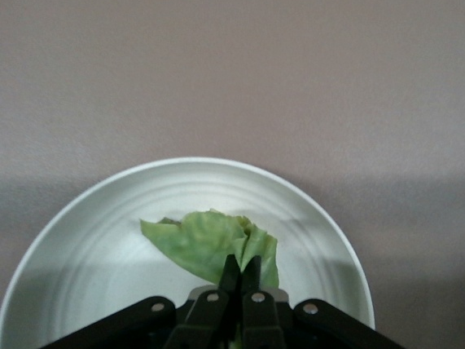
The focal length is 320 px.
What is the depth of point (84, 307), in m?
0.177
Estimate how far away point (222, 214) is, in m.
0.174
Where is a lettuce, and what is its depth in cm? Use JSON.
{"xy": [203, 242], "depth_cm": 16.5}
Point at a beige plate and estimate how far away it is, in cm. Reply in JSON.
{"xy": [98, 242], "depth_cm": 17.7}
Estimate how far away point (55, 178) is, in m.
0.189
